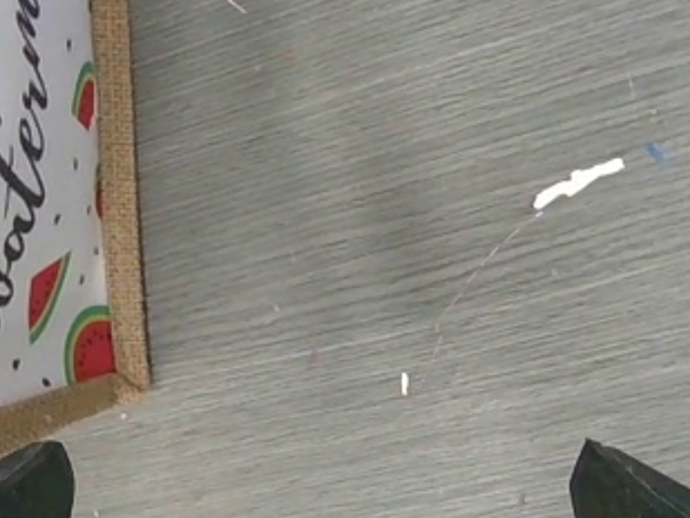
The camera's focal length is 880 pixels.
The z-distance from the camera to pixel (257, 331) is 32.3 centimeters.
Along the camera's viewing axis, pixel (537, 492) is 31.1 centimeters out.
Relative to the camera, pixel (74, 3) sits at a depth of 28.9 centimeters.
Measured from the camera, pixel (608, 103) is 29.3 centimeters away.
